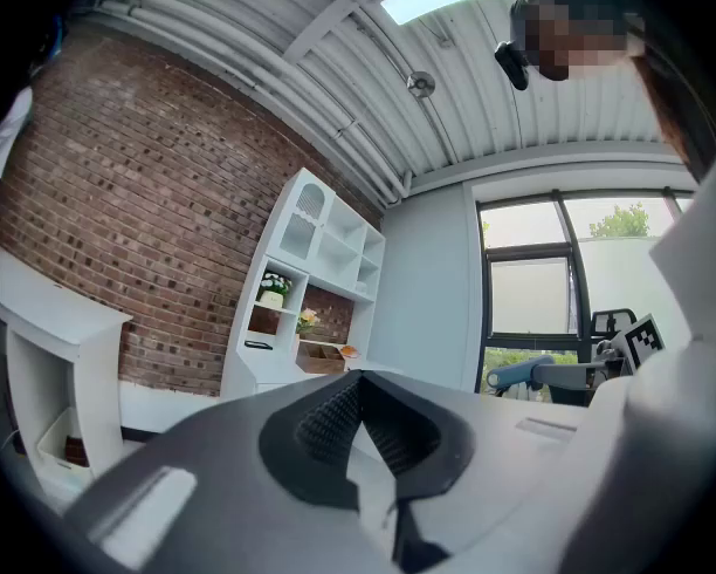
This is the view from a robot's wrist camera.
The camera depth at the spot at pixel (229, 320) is 0.97 metres.
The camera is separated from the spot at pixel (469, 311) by 1.29 metres.
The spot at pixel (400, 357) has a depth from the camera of 1.52 metres.
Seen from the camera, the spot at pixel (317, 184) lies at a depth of 1.10 metres.
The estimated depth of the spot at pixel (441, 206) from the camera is 1.76 metres.
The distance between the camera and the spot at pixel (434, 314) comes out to 1.46 metres.
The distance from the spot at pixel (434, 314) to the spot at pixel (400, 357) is 0.50 metres.
